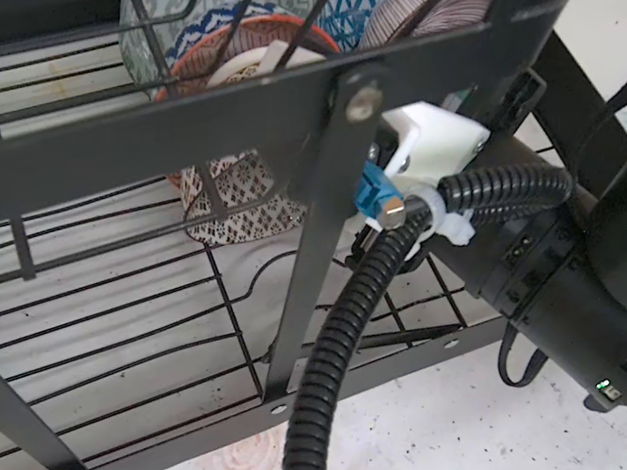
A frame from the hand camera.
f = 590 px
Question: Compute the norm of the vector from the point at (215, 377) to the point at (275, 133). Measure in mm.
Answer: 226 mm

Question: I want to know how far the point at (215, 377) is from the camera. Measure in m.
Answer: 0.323 m

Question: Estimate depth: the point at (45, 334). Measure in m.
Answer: 0.323 m

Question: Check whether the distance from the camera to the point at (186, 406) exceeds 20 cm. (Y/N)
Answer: Y

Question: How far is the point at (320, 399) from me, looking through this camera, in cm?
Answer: 13.4 cm

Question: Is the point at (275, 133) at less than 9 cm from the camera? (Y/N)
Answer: N

